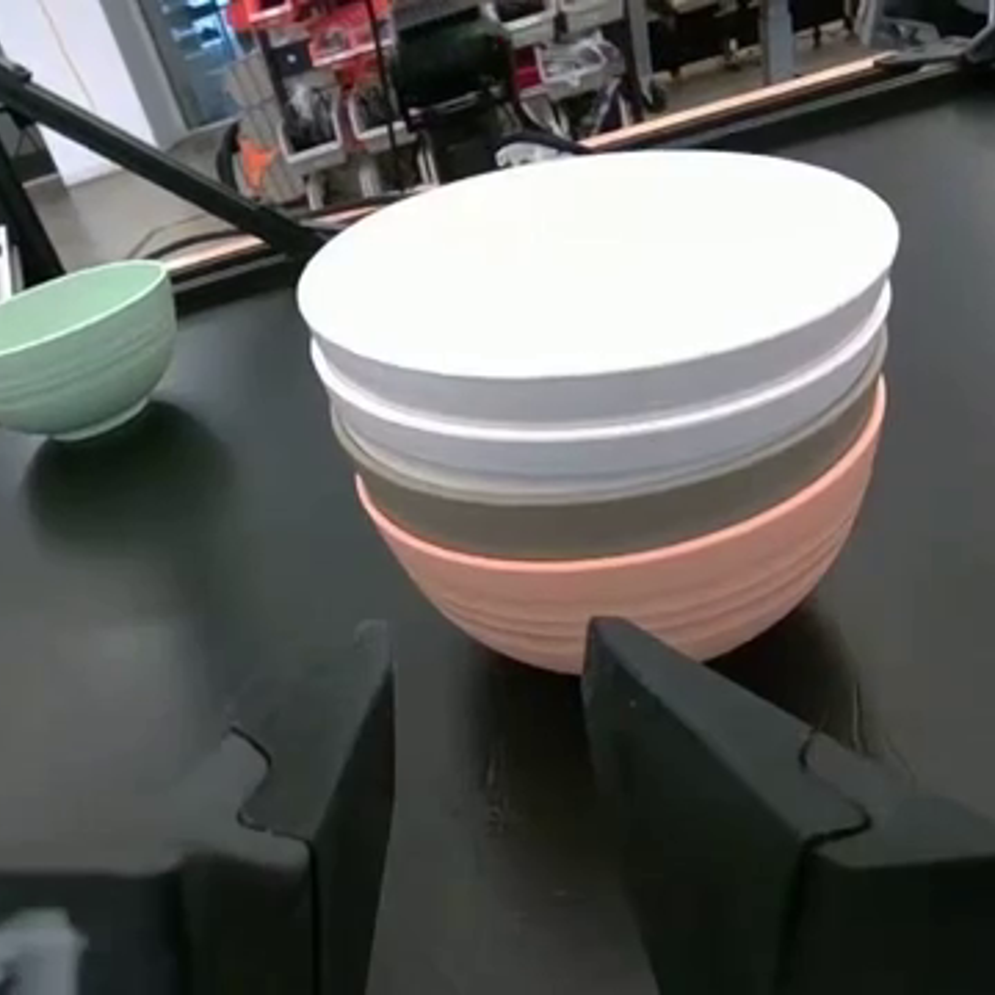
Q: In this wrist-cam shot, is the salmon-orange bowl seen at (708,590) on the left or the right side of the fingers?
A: right
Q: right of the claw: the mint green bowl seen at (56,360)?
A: no
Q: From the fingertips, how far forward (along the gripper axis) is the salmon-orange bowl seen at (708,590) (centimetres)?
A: 8.8 cm
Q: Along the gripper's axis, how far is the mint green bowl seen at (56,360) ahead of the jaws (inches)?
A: 15.4 in
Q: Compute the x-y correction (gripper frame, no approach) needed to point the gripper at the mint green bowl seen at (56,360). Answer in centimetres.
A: 19.9 cm left and 4.3 cm down
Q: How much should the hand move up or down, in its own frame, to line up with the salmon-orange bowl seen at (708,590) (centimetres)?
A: 3.4 cm down
